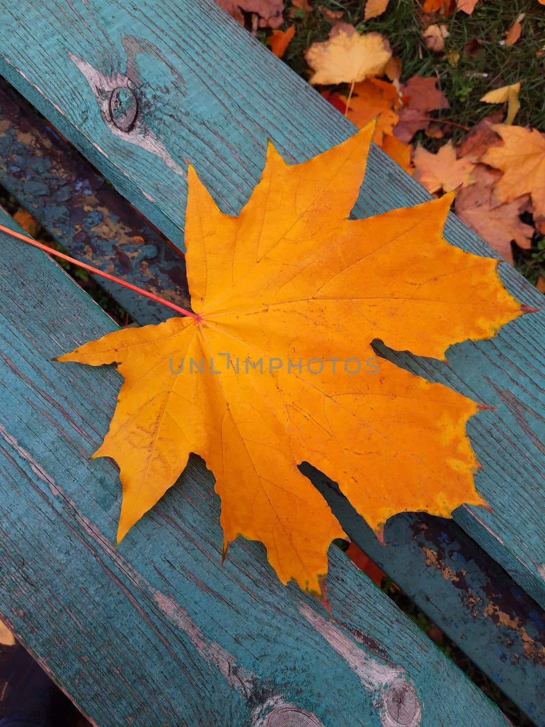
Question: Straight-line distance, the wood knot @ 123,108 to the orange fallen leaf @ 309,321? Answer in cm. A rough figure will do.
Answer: About 12 cm.

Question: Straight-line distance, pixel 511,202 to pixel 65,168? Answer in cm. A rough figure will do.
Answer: About 24 cm.

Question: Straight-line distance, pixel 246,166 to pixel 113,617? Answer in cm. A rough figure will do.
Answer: About 19 cm.

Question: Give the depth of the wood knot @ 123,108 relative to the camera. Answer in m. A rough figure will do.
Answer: About 0.24 m.

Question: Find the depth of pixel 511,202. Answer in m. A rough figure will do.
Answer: About 0.32 m.

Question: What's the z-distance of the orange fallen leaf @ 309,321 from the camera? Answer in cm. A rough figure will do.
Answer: About 21 cm.

